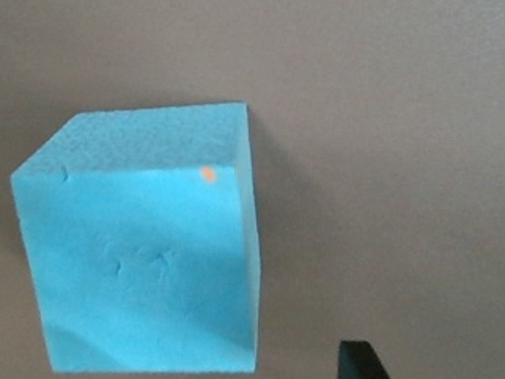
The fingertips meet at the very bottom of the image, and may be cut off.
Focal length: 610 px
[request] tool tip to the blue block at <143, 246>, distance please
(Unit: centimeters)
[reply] The distance separating the blue block at <143, 246> from the fingertips is 3.7 cm.
